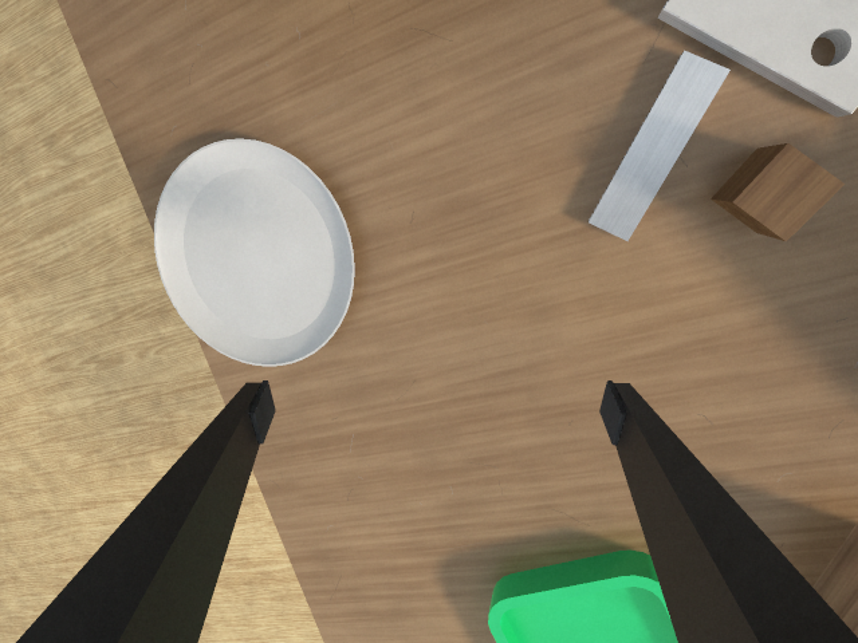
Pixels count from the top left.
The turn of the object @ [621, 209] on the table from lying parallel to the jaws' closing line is 65 degrees.
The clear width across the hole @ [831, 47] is 1.3 cm.
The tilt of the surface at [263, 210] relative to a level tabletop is 0 degrees.
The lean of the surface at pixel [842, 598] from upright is 0 degrees.
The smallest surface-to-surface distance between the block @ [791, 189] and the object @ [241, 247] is 17.8 cm.
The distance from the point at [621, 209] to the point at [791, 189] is 6.5 cm.
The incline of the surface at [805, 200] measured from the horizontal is 0 degrees.
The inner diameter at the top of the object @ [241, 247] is 13.2 cm.
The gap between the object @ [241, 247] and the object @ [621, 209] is 12.4 cm.
